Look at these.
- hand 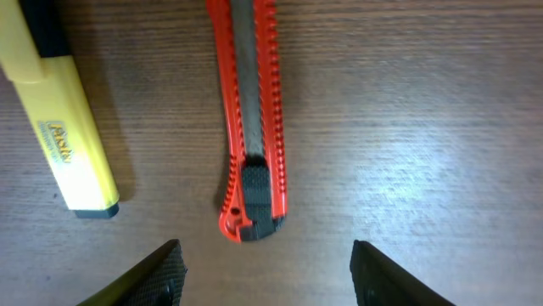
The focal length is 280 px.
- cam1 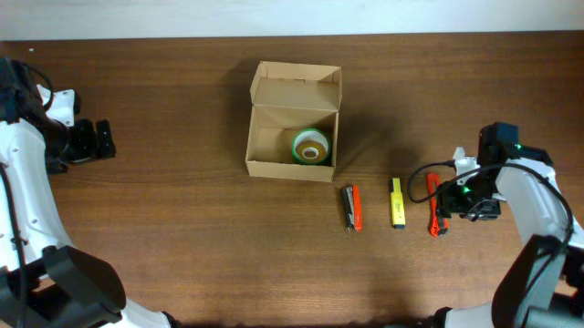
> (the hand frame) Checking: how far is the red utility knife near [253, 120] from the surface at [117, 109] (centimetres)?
The estimated distance from the surface at [117, 109] to the red utility knife near [253, 120] is 6.6 centimeters.
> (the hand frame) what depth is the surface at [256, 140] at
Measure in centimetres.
The camera sees the surface at [256, 140] at a depth of 12.5 centimeters.
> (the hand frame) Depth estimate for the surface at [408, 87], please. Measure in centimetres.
Measured from the camera, the surface at [408, 87] is 11.8 centimeters away.
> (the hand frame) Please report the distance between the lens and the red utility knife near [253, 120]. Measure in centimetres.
The range from the camera to the red utility knife near [253, 120] is 12.1 centimeters.
